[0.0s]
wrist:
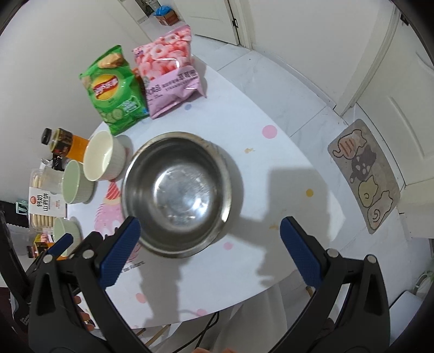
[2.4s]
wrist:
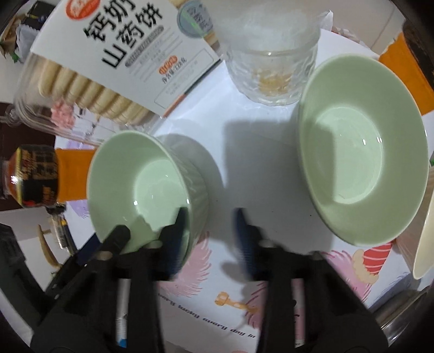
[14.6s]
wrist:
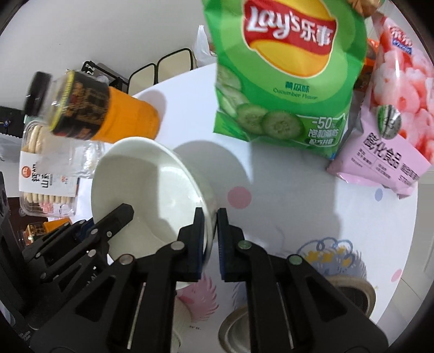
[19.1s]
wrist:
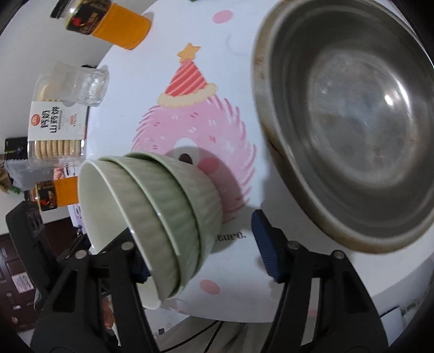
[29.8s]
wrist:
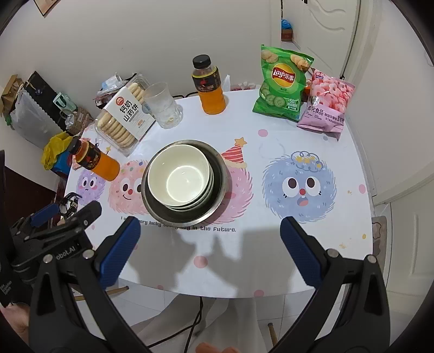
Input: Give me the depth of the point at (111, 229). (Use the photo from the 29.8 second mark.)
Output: approx. 14.6 inches
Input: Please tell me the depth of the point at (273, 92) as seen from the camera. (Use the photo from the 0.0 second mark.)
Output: approx. 39.4 inches
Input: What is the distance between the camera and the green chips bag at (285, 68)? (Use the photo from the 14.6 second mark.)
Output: approx. 2.8 inches
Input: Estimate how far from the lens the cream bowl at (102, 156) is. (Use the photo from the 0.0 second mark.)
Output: approx. 13.6 inches
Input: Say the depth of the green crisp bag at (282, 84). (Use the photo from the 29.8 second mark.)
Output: approx. 12.7 inches
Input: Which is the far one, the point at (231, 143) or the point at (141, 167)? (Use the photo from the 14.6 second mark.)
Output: the point at (231, 143)
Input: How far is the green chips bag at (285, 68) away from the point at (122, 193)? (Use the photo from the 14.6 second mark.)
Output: approx. 6.5 inches
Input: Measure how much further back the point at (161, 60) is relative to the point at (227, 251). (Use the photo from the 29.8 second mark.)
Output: approx. 21.5 inches
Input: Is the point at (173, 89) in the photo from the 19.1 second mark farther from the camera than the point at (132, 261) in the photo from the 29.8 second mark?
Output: no
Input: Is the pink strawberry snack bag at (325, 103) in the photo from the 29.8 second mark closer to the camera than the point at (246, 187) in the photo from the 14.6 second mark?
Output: no
